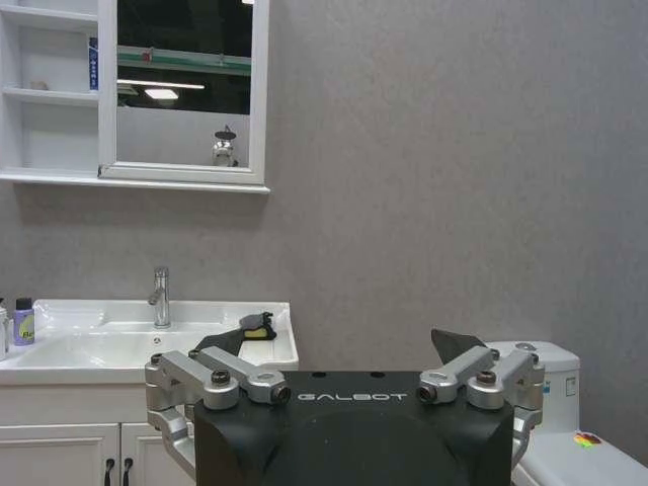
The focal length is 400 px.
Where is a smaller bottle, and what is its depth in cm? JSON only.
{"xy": [23, 314], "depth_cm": 100.9}
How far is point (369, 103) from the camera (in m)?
1.328
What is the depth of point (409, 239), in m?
1.392
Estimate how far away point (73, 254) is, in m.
1.248
